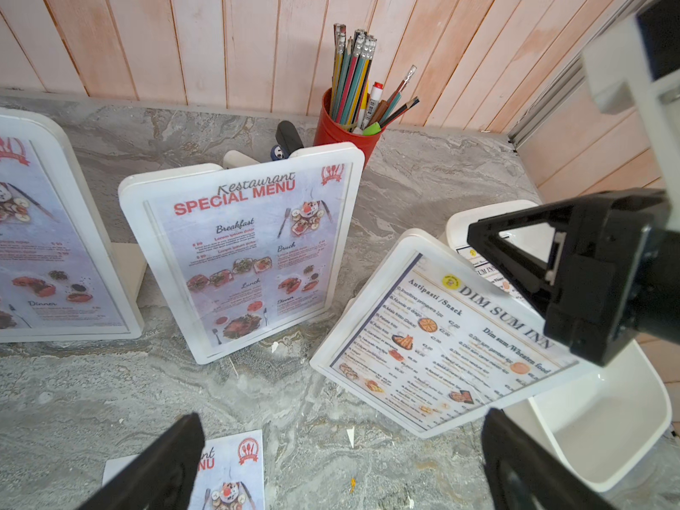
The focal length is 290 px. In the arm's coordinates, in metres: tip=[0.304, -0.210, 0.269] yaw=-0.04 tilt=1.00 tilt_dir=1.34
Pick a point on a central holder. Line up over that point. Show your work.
Central holder: at (250, 247)
Where the gripper would land: (274, 427)
Error right in the image ≈ -0.044 m
Error up in the image ≈ 0.117 m
Image right, in the arm's axes = (cos(yaw), sin(yaw)) = (cos(-0.04), sin(-0.04)) = (0.999, -0.040)
Image up, in the arm's axes = (-sin(yaw), cos(yaw)) = (0.040, 0.999)
Move = error right × image right + error up × image up = -0.044 × (0.999, -0.040) + 0.117 × (0.040, 0.999) = (-0.039, 0.119) m
Goal = tip + move = (0.304, -0.210) + (-0.039, 0.119) = (0.265, -0.091) m
Length of the move = √((-0.039)² + 0.119²) = 0.125 m
Lined up to begin with (within 0.02 m)? 0.125 ≥ 0.02, so no
